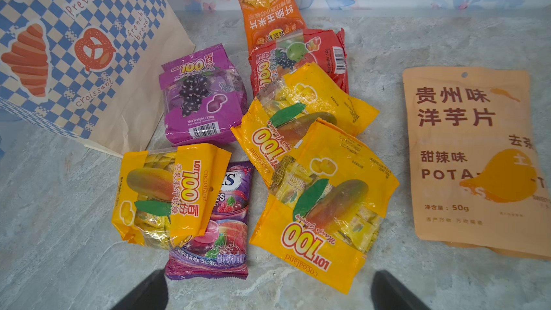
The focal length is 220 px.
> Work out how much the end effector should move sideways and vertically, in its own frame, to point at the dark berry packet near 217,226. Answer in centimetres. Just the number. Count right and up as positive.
(-8.3, -13.9)
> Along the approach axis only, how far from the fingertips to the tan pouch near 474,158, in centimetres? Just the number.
19.2
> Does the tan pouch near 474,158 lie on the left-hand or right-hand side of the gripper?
right
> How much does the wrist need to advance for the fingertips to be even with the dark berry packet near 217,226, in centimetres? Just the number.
18.1
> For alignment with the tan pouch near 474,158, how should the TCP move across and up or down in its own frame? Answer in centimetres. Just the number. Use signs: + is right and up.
(25.9, -3.9)
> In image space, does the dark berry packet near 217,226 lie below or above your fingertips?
above
